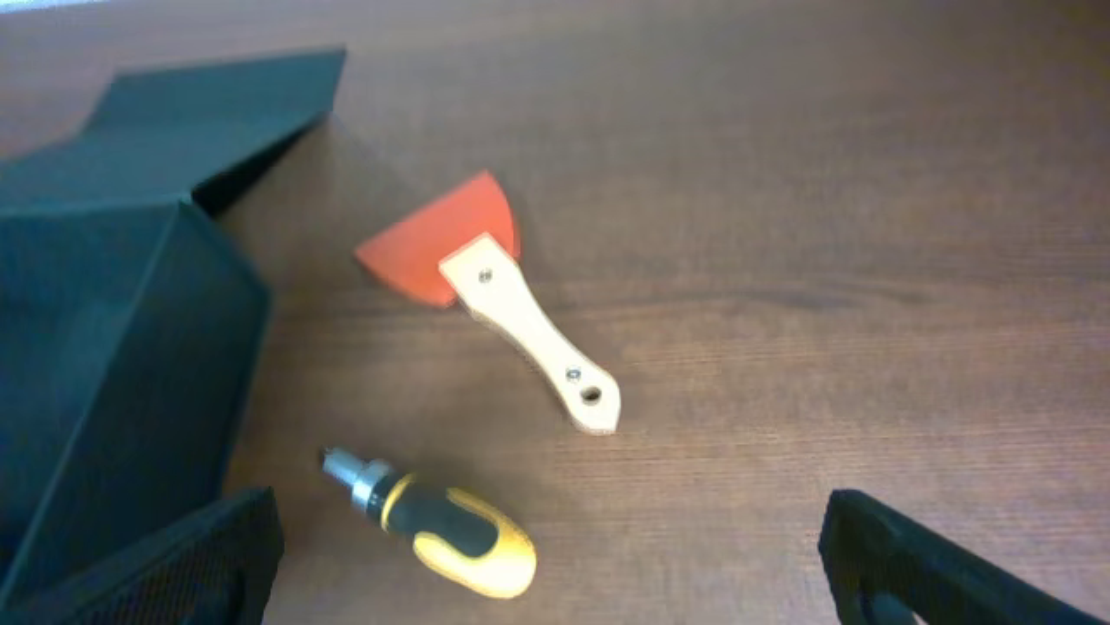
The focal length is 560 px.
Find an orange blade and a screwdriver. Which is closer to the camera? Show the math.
Orange blade: pixel (403, 254), depth ≈ 32.7 cm
Screwdriver: pixel (472, 546), depth ≈ 21.7 cm
Depths: 21.7 < 32.7
Closer: screwdriver
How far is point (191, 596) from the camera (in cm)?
7.3
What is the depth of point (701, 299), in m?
0.302
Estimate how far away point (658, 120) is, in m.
0.379
